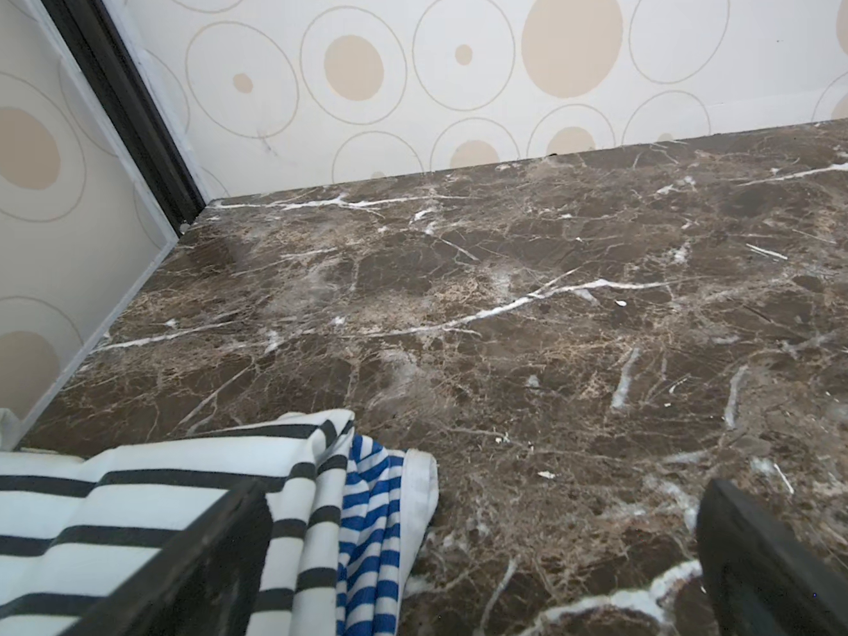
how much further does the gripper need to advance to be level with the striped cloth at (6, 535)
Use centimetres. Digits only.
3.1
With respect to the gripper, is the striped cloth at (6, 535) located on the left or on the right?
left
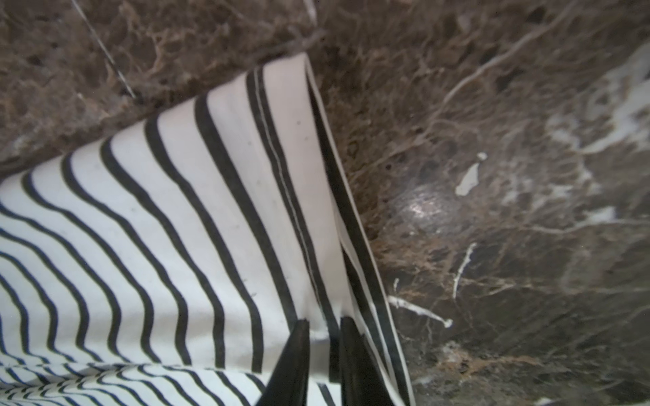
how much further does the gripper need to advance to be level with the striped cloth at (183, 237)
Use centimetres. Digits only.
0.8
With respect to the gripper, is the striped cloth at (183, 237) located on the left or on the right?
left
